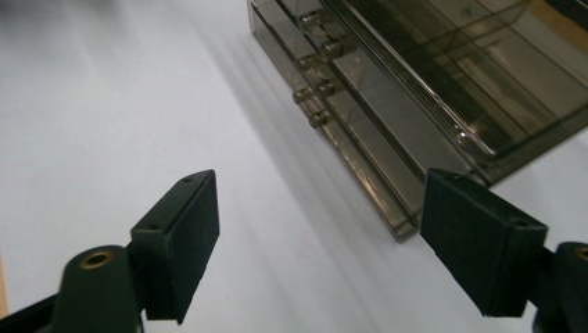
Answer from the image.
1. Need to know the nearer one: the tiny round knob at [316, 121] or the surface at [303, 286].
The surface at [303, 286] is closest.
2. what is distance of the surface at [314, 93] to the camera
The camera is 22.0 centimeters from the surface at [314, 93].
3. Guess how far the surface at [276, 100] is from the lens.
About 25.9 centimeters from the camera.
